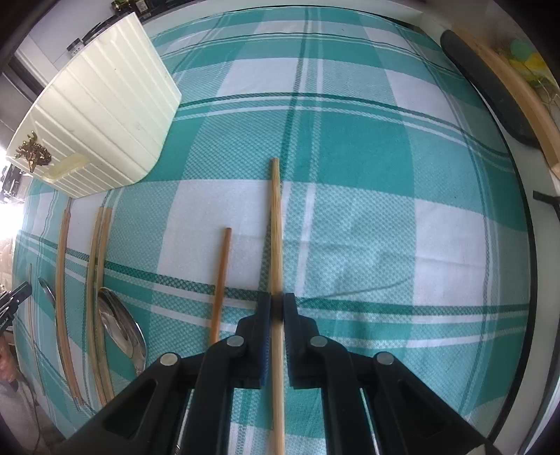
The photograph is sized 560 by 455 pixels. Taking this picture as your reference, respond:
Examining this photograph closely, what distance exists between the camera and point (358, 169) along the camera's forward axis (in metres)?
0.13

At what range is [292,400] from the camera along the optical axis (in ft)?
0.35

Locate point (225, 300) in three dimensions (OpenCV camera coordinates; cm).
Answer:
(-3.0, 3.5, 12.4)

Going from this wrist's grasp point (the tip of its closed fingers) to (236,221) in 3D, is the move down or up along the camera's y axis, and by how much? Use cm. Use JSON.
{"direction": "up", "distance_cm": 5.0}

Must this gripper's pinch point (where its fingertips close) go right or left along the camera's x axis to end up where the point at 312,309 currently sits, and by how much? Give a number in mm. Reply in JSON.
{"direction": "right", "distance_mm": 20}

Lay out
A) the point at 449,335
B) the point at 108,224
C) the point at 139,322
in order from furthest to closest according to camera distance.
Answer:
1. the point at 108,224
2. the point at 139,322
3. the point at 449,335

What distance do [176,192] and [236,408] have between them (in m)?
0.16

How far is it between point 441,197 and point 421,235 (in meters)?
0.04

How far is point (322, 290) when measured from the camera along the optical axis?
4.71 inches

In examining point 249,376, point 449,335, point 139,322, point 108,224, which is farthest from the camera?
point 108,224

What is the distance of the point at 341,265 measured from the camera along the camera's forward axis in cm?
12.1

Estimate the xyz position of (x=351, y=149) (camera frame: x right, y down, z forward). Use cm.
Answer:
(5.4, -6.6, 13.7)

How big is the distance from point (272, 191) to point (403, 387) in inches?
4.99

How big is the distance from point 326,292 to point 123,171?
16.6 centimetres

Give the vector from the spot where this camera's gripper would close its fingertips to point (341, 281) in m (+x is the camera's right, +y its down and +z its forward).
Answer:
(0.037, -0.014, -0.010)

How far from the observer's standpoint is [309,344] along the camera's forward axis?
72mm

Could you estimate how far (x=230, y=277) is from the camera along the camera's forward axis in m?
0.13

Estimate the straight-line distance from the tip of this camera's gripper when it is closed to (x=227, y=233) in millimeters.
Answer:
53

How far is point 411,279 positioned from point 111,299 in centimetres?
21.0

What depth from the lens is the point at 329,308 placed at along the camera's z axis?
11.7cm

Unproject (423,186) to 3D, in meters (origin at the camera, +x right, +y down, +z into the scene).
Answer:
(0.106, -0.040, 0.125)

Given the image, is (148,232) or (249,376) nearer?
(249,376)

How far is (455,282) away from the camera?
10.8 cm

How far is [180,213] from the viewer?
0.464 ft

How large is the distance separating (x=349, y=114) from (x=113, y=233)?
0.22 m

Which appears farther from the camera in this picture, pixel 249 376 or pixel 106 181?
pixel 106 181

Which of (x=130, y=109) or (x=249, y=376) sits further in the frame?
(x=130, y=109)
